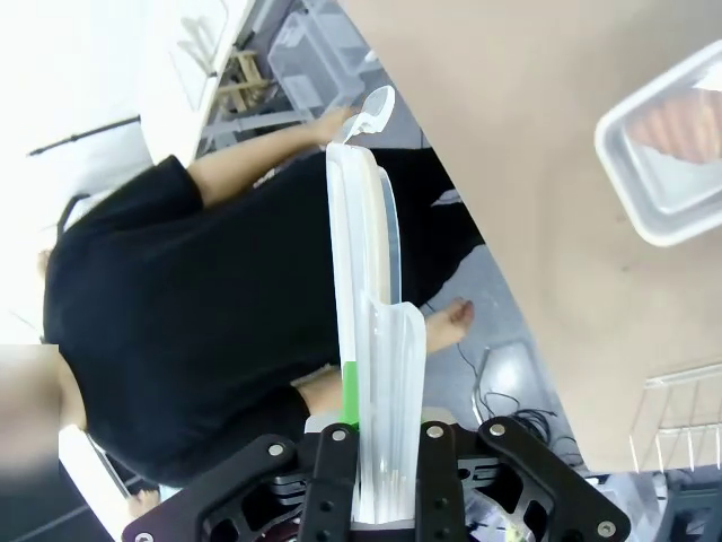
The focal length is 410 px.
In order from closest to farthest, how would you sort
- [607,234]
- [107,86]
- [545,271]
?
[607,234], [545,271], [107,86]

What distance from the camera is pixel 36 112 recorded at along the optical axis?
1439mm

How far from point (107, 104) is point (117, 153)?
1.495 ft

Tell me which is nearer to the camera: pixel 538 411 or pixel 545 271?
pixel 545 271

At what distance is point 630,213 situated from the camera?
12.78 inches

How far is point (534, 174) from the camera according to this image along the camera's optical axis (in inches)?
17.45

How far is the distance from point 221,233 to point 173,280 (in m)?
0.09

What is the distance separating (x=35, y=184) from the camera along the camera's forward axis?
186.4 centimetres

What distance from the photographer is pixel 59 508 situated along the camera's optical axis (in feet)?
9.42

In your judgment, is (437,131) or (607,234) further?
(437,131)

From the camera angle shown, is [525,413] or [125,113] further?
[125,113]

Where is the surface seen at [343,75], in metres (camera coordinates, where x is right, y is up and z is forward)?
(-0.076, 0.861, 1.656)

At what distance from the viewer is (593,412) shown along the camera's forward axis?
49.5 centimetres

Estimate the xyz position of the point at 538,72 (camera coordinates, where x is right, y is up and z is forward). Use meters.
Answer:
(0.195, 0.218, 0.383)

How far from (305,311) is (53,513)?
455.0 cm

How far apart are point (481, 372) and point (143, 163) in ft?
7.98

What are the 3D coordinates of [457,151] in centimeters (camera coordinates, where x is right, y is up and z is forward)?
(12.6, 15.6, 51.0)

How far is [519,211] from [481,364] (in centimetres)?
153.5

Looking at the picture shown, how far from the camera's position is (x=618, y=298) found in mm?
415

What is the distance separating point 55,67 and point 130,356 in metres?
1.73

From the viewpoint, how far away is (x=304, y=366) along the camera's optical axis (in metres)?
0.54

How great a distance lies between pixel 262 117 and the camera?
1657mm

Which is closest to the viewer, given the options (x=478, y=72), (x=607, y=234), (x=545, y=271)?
(x=607, y=234)
